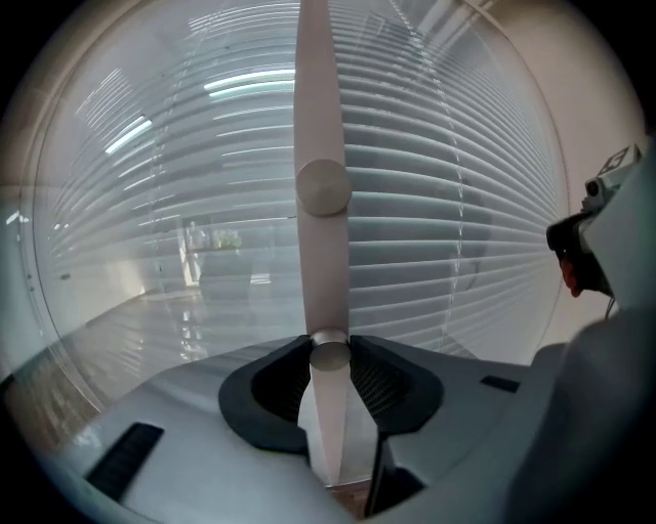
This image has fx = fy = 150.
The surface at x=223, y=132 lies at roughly 139mm from the camera.
